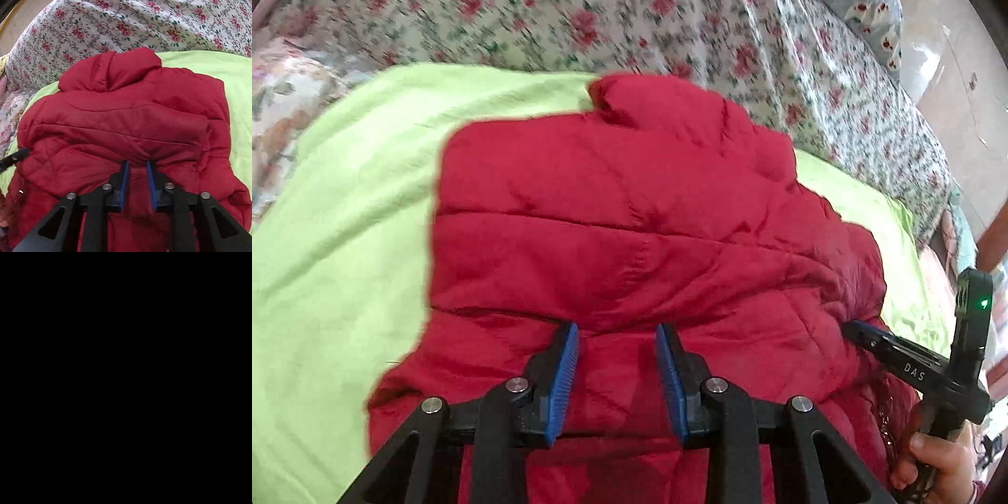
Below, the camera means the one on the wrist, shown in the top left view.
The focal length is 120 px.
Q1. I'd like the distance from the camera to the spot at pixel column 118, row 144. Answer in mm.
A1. I'd estimate 116 mm.

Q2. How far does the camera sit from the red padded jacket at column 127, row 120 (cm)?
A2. 11.5 cm.

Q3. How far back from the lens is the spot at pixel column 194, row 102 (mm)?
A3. The depth is 110 mm.

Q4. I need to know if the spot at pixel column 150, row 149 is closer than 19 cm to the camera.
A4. Yes

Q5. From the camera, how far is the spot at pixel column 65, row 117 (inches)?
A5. Maybe 5.4 in.

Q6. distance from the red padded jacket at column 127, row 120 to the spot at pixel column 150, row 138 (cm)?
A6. It's about 2.7 cm.

